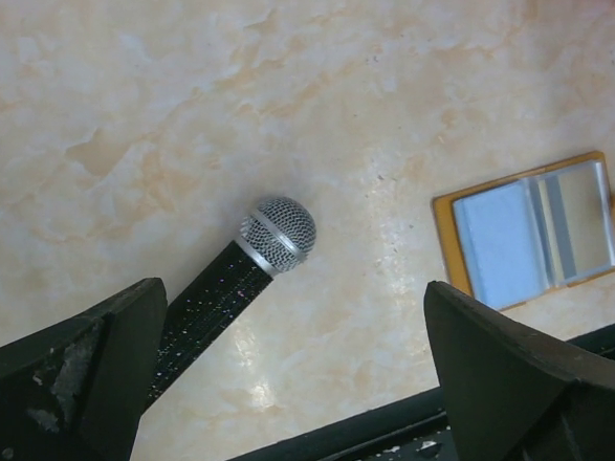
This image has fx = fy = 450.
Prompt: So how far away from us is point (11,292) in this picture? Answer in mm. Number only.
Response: 298

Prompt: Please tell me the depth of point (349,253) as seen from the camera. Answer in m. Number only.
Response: 0.348

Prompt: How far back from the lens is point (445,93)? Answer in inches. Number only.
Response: 14.0

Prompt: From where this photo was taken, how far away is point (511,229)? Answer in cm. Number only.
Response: 36.4

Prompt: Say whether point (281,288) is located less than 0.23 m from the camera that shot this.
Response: No

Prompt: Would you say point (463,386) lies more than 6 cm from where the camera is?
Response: Yes

